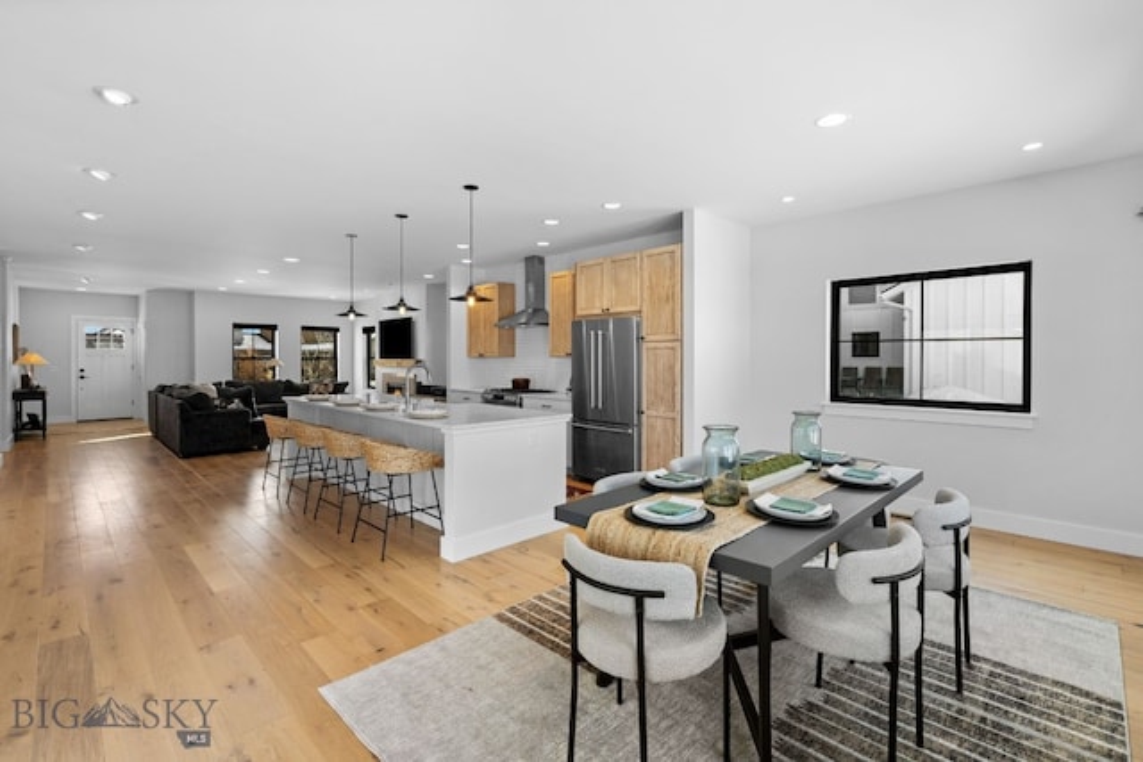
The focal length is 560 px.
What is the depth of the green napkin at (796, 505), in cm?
213.1
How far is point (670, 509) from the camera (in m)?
2.114
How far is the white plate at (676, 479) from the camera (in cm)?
253.9
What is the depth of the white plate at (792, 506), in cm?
208.6
